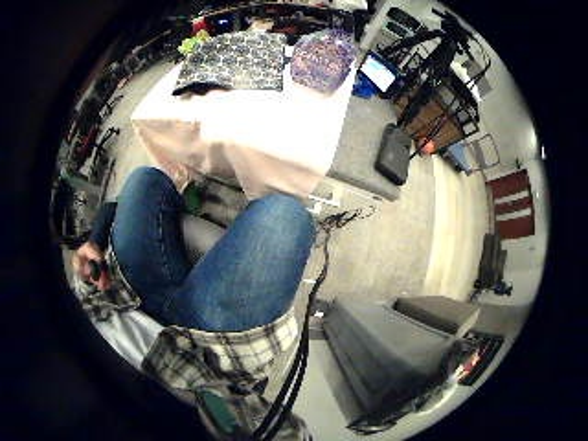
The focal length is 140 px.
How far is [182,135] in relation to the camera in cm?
22.9

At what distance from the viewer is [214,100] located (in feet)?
0.68

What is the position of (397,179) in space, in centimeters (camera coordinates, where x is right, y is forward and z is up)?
(18.8, 22.3, 6.3)

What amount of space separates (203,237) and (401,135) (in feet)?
1.78

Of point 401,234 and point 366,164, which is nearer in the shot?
point 366,164

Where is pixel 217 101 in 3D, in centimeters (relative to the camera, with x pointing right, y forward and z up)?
(-16.6, 20.8, 22.7)

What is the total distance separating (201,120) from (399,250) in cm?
112.6

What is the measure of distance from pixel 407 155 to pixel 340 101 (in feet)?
0.62

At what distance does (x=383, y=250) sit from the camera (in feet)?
2.54

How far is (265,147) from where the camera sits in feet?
0.69

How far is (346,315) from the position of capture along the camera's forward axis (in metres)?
0.55

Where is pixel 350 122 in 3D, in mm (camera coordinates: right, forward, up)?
(111, 254, 194)

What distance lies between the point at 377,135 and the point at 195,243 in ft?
1.69

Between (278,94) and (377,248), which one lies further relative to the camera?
(377,248)

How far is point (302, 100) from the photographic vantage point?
239mm

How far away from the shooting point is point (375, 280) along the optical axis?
75.3cm

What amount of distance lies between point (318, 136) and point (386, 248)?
33.30 inches

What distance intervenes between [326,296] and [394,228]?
2.001 feet

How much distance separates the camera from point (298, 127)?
0.23 meters

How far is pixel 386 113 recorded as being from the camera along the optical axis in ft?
0.91

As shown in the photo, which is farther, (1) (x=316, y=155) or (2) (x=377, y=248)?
(2) (x=377, y=248)
